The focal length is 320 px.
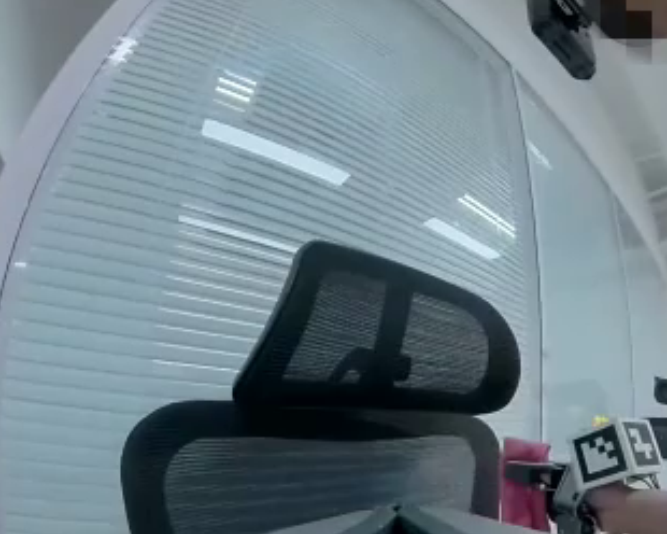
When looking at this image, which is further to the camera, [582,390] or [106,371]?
[582,390]

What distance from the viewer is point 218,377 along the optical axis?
0.389 metres

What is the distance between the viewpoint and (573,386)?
0.811 metres

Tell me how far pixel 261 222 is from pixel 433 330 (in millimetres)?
290

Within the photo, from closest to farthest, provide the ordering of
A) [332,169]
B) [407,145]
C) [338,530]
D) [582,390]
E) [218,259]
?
[338,530], [218,259], [332,169], [407,145], [582,390]

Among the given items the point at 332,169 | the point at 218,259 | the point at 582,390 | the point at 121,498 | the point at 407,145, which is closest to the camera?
the point at 121,498

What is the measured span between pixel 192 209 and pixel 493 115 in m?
0.999

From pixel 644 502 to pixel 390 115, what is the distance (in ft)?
2.639

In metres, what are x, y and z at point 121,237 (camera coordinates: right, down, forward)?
(-0.264, -0.044, 0.389)

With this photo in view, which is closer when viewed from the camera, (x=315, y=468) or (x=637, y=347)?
(x=315, y=468)

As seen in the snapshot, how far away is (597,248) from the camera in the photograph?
3.957 ft

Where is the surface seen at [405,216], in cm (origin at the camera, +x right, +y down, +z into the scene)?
(14.0, -10.3, 64.0)

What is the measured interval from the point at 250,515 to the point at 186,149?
477mm

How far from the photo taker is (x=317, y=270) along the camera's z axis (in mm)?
290

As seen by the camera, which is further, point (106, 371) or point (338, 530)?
point (106, 371)

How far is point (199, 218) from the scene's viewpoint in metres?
0.446

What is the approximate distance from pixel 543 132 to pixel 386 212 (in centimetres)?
106.9

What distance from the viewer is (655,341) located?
162.9 centimetres

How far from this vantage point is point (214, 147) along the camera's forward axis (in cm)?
48.8

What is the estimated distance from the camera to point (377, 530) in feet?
0.252

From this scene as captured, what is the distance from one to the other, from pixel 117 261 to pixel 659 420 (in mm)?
1837

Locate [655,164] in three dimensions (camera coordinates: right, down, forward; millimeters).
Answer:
(3137, -1245, 2364)

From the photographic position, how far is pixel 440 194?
71.6cm
